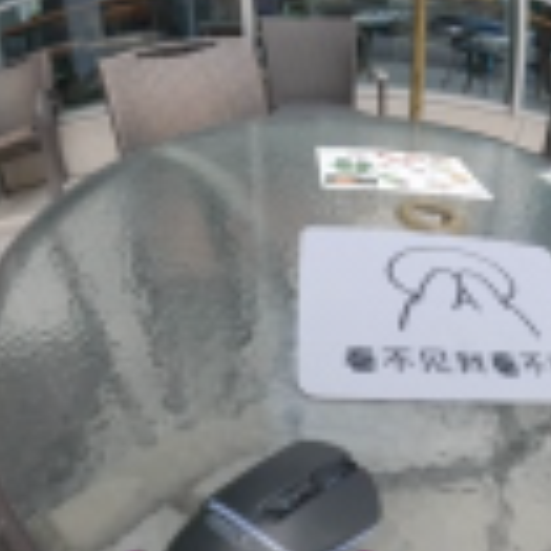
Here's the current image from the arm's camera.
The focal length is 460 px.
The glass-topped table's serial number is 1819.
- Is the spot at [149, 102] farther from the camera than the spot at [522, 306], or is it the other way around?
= spot at [149, 102]
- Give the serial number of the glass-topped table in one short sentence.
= The table's serial number is 1819.
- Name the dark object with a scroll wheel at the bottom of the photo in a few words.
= A computer mouse
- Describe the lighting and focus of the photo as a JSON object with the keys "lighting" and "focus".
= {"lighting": "daylight", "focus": "blurry"}
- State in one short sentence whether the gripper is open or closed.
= No gripper fingers can be clearly seen, so I can't tell whether it is open or closed.
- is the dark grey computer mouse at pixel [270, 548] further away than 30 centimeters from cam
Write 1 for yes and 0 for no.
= 0
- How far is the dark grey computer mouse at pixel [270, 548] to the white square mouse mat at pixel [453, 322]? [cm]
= 22.8
